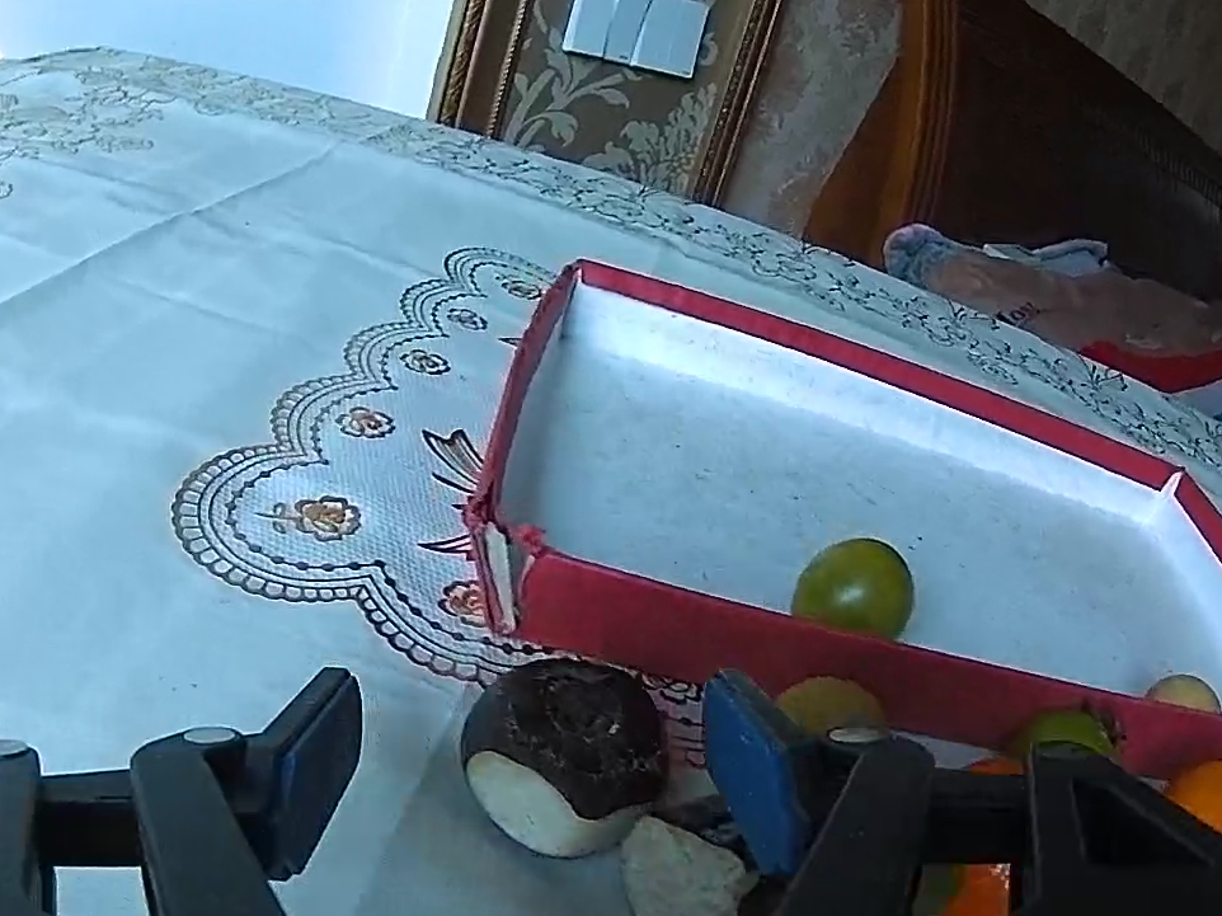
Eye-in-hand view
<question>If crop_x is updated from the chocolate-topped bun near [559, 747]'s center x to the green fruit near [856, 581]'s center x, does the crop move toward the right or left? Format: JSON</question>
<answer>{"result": "right"}</answer>
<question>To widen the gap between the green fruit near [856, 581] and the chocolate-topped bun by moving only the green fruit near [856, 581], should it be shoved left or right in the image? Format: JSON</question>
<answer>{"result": "right"}</answer>
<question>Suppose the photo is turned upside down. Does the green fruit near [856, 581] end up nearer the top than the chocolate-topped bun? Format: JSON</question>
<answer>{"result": "no"}</answer>
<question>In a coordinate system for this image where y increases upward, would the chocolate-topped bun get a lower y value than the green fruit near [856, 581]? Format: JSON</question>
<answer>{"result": "yes"}</answer>
